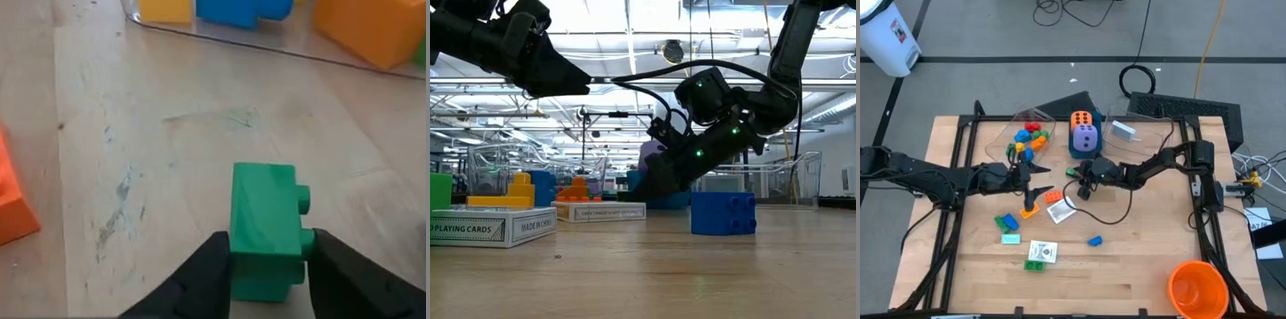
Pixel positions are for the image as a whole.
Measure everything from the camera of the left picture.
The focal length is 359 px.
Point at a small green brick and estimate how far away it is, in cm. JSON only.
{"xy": [265, 228], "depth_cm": 10.1}
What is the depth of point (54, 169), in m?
0.149
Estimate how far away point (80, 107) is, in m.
0.175
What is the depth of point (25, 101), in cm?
17.4
